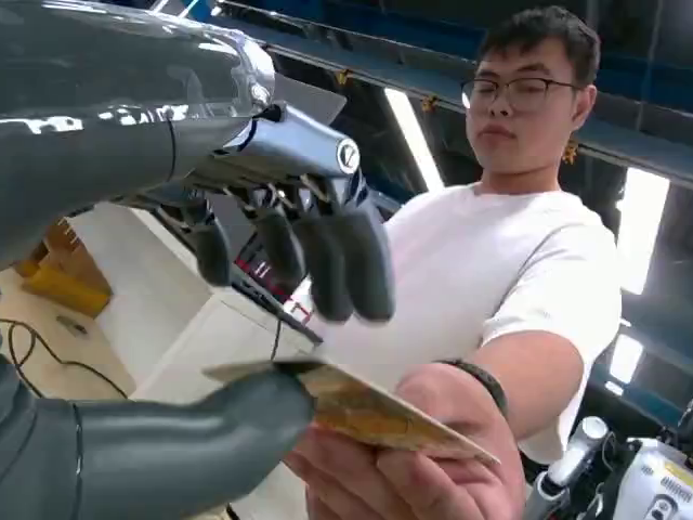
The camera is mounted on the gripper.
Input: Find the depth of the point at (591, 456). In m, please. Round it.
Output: About 1.73 m.
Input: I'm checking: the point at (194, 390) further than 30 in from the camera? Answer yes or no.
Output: No.
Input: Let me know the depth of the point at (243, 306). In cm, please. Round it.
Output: About 56 cm.
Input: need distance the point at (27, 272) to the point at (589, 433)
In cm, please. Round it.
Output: About 181 cm.
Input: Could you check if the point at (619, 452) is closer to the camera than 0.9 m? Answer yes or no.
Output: No.
